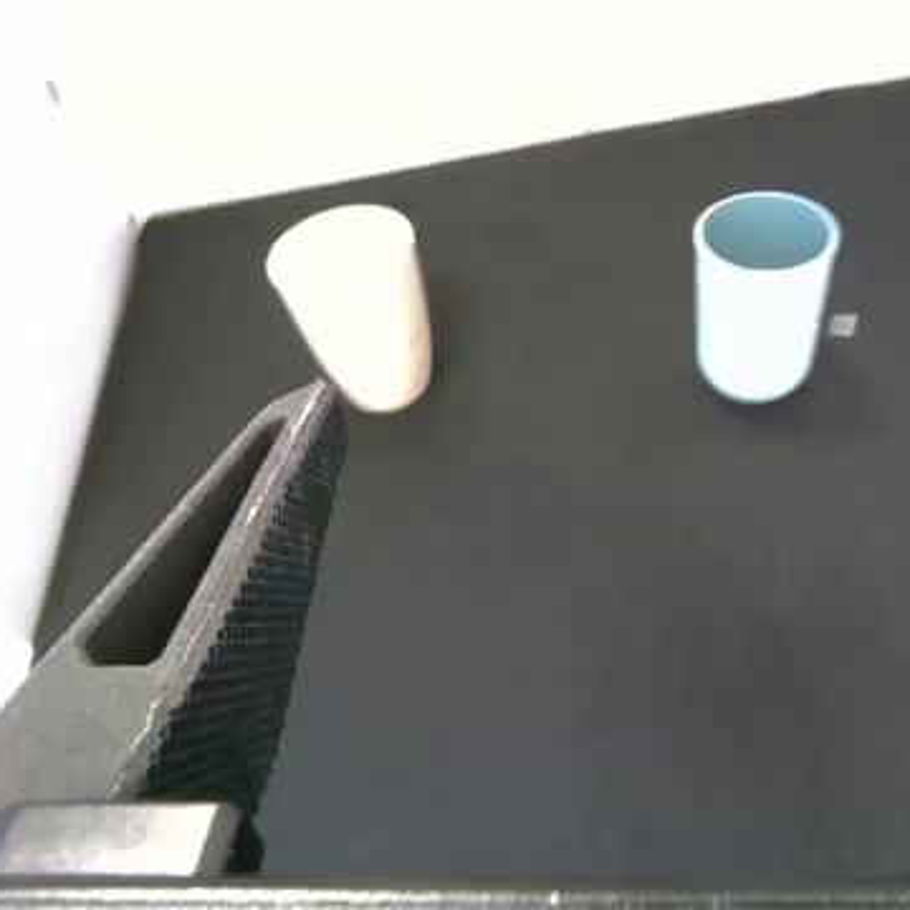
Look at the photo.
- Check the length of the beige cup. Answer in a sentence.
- The longest side of the beige cup is approximately 11.7 cm.
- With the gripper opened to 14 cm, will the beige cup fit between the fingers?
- Yes
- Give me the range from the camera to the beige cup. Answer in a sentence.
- Judging by eye, the beige cup is 45.6 cm from the camera.
